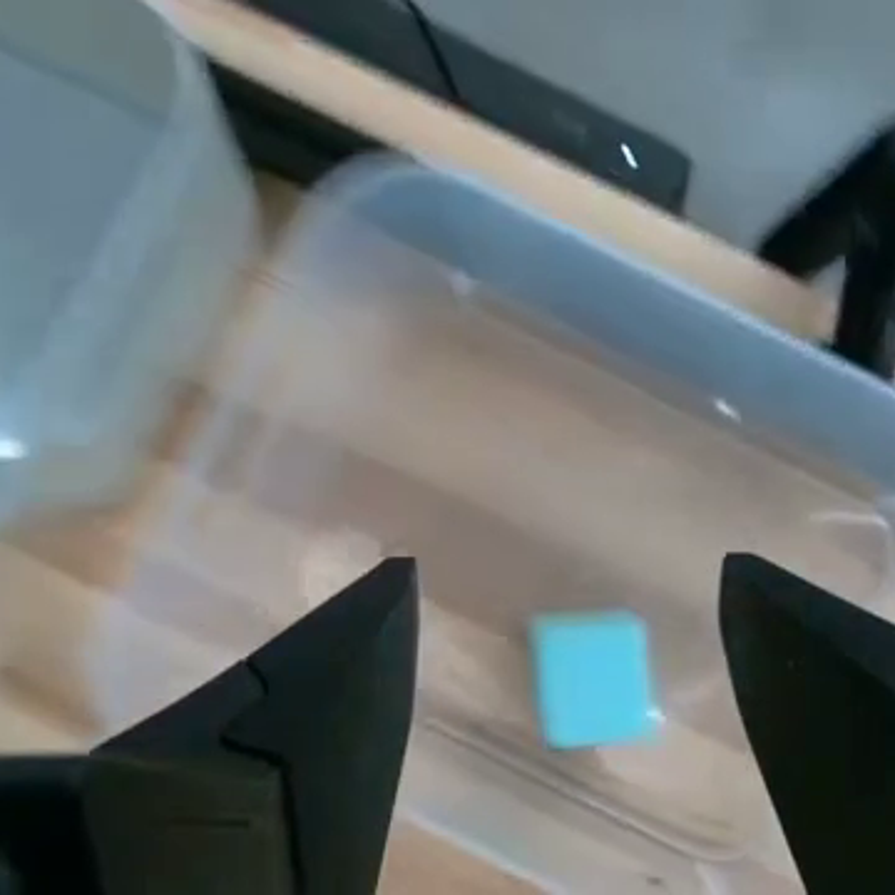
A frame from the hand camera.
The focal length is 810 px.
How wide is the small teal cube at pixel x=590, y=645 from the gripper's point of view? 3.0 centimetres
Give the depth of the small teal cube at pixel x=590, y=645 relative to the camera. 21.8 centimetres
